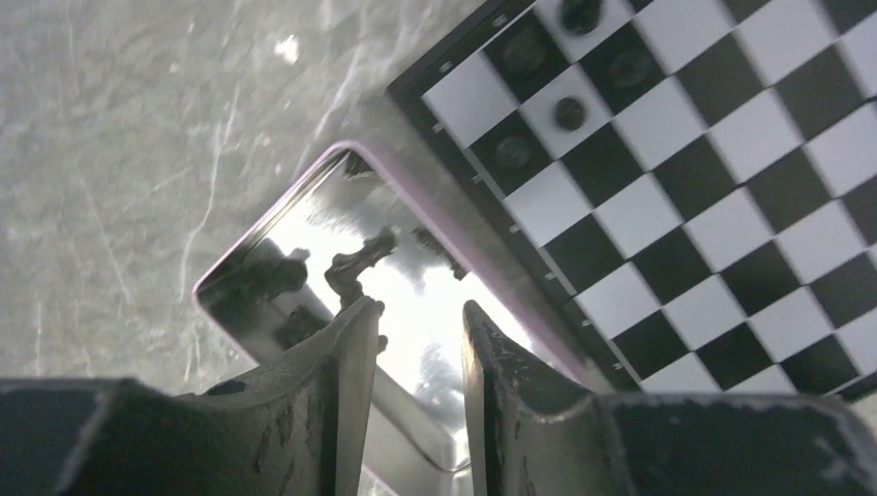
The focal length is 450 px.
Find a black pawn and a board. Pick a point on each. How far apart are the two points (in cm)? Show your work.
Black pawn: pixel (571, 111), depth ≈ 21.0 cm
Board: pixel (653, 140), depth ≈ 21.2 cm
Difference across the image ≈ 4.2 cm
Depth difference = 21.2 - 21.0 = 0.2 cm
Straight-line distance = √(difference across the image² + depth difference²) = √(4.2² + 0.2²) = 4.2 cm
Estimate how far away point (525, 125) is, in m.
0.215
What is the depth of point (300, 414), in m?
0.069
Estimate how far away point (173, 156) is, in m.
0.248
